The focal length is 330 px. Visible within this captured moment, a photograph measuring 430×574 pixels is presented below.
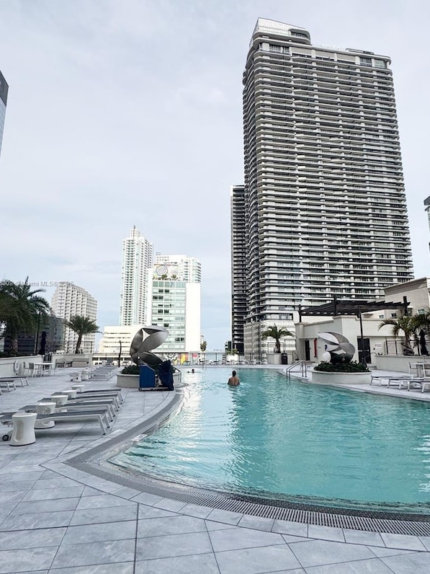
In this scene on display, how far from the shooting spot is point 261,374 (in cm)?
2517

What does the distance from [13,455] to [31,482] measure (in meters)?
1.61

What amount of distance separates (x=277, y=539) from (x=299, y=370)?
26274 millimetres

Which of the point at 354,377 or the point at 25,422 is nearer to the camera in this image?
the point at 25,422

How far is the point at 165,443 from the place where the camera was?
7.25 meters

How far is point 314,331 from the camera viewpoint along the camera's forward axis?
3699cm

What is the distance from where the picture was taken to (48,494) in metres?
4.19

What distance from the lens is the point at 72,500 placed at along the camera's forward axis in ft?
13.2

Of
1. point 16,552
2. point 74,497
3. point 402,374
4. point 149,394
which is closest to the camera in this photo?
point 16,552

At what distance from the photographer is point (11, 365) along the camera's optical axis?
65.7ft

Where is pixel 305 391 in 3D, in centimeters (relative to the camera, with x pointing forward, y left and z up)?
(1659, -453, -526)

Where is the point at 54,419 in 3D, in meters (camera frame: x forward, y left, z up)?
(7.33, 3.62, -2.99)

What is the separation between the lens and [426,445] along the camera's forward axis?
753cm

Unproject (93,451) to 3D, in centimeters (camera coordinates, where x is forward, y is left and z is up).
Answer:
(596, 222, -300)

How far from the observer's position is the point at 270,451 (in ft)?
22.9

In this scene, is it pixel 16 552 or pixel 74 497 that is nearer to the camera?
pixel 16 552

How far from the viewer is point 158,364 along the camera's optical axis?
1686 centimetres

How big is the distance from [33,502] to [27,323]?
65.7ft

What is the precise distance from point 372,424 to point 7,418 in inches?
372

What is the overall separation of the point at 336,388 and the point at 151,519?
52.6 ft

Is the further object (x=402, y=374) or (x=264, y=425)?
(x=402, y=374)

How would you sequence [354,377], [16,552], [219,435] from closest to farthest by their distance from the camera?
[16,552], [219,435], [354,377]

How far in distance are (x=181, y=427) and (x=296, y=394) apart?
324 inches
